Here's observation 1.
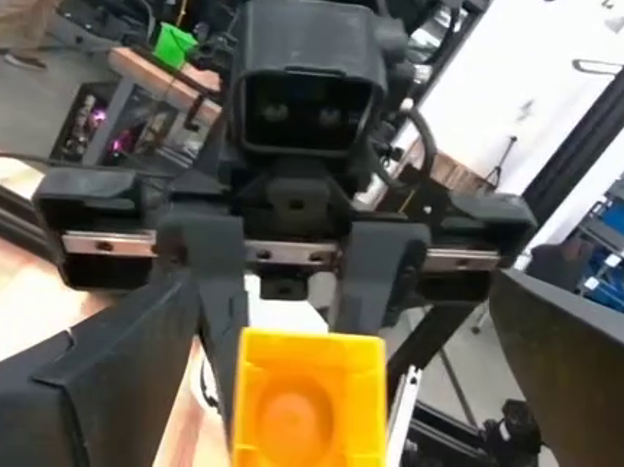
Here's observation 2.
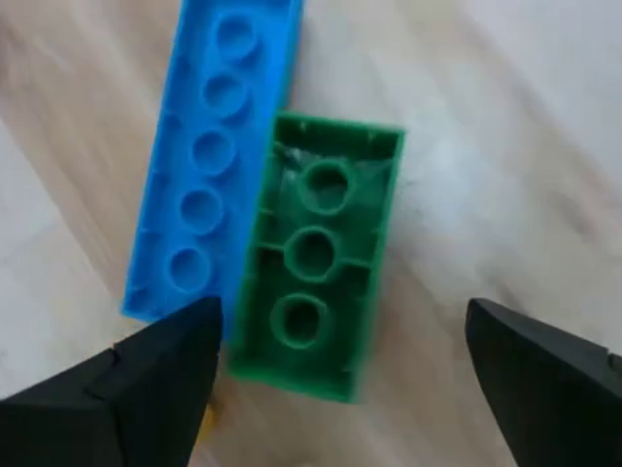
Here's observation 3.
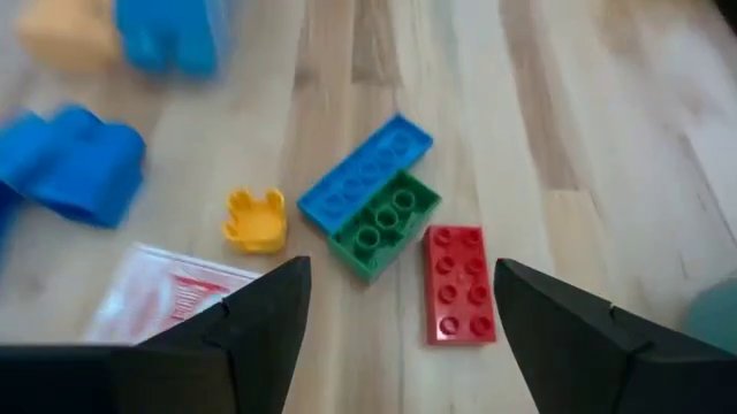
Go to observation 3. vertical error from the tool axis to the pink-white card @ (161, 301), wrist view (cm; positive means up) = -5
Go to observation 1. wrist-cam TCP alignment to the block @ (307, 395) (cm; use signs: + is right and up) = [-1, -2]
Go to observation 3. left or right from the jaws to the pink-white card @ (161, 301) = left
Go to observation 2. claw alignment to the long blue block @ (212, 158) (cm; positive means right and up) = [-4, +4]
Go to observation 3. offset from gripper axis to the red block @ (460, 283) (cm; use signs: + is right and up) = [+4, -5]
